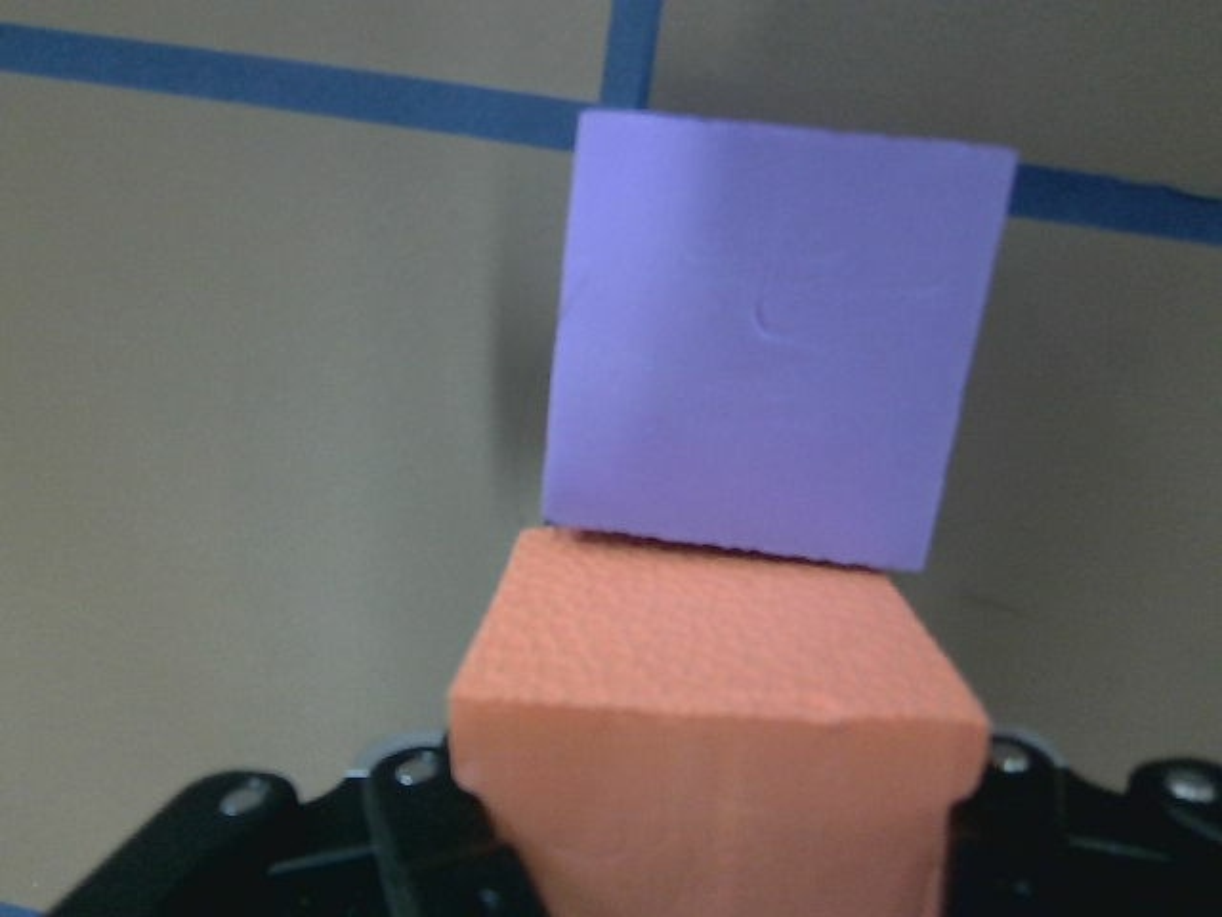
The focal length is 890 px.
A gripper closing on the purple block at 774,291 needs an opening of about 5.6 cm.
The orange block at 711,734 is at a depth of 10.1 cm.
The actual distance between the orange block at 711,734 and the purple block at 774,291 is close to 5.8 cm.
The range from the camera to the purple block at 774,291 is 12.1 cm.
